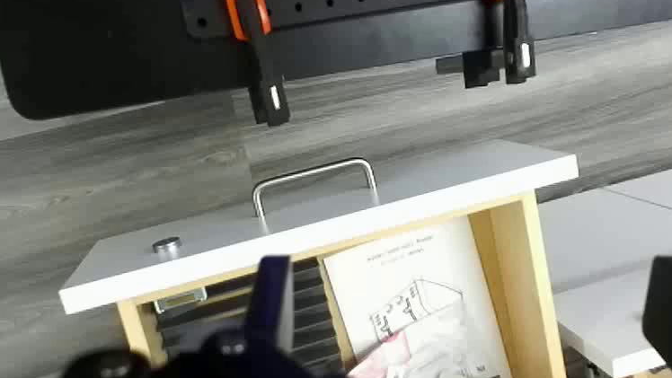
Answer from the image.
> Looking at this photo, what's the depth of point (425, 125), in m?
1.423
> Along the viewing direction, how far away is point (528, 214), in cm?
59.8
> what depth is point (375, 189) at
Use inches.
23.8
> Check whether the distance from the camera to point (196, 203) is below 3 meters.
Yes.
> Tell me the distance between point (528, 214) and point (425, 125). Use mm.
840
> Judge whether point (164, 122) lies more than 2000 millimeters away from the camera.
No.
